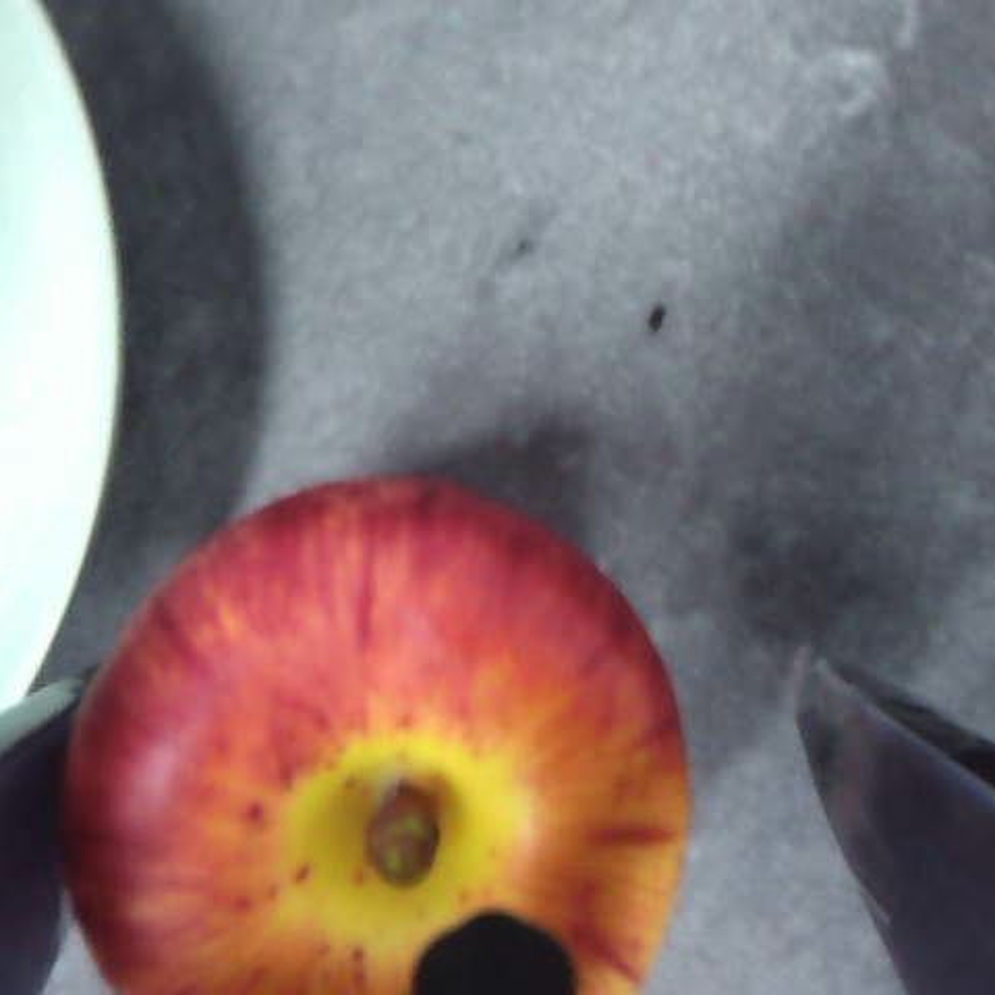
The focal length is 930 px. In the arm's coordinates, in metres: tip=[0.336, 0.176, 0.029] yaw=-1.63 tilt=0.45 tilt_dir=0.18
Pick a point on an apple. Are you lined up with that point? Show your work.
Apple: pixel (382, 726)
Spot straight below the gripper: (477, 674)
Gap right in the image ≈ -0.004 m
Gap up in the image ≈ 0.001 m
Image right, in the arm's axes = (cos(yaw), sin(yaw)) = (cos(-1.63), sin(-1.63)) = (-0.059, -0.998)
Image up, in the arm's axes = (-sin(yaw), cos(yaw)) = (0.998, -0.059)
Move = gap right × image right + gap up × image up = -0.004 × (-0.059, -0.998) + 0.001 × (0.998, -0.059) = (0.001, 0.004) m
Target = tip + move = (0.336, 0.176) + (0.001, 0.004) = (0.337, 0.180) m
Length of the move = √(0.001² + 0.004²) = 0.004 m
Lined up (within 0.02 m)? 0.004 < 0.02, so yes
